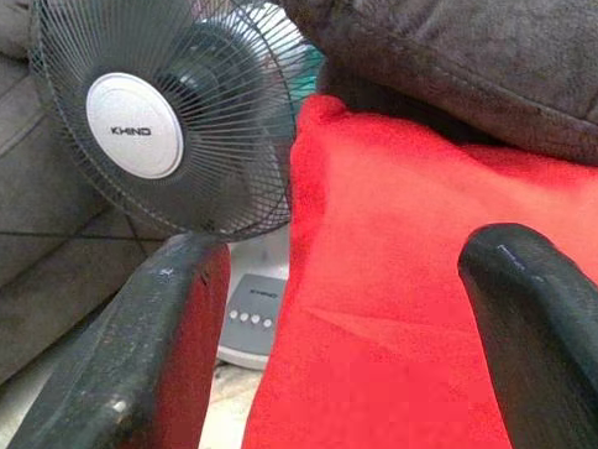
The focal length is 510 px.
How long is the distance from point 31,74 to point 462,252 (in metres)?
0.573

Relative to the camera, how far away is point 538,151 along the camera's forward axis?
22.2cm

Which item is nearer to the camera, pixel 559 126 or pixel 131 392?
pixel 131 392

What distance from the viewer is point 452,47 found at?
20.6 cm

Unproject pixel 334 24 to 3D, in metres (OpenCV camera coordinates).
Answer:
(0.017, -0.098, 0.245)

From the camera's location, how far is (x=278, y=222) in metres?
0.513

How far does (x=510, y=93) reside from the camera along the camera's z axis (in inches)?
8.01

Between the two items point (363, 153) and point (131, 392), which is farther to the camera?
point (363, 153)

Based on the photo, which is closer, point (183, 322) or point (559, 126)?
point (183, 322)

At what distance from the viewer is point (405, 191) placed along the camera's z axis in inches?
9.25

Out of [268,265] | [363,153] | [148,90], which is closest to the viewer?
[363,153]

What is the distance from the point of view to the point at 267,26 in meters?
0.400

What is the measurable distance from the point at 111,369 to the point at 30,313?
66.2 cm

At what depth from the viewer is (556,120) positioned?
201mm

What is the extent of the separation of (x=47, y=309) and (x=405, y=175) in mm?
575

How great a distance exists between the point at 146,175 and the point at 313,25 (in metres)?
0.253

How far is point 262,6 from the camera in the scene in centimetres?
39.5

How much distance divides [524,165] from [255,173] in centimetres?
28.8

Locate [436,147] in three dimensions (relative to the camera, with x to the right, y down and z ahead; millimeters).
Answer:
(67, -37, 241)

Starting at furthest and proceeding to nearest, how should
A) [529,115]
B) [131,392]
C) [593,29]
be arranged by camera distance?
[529,115]
[593,29]
[131,392]

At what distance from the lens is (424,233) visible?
8.67 inches

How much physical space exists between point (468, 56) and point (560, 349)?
167mm

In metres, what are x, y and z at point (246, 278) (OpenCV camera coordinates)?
(-0.080, 0.083, 0.771)
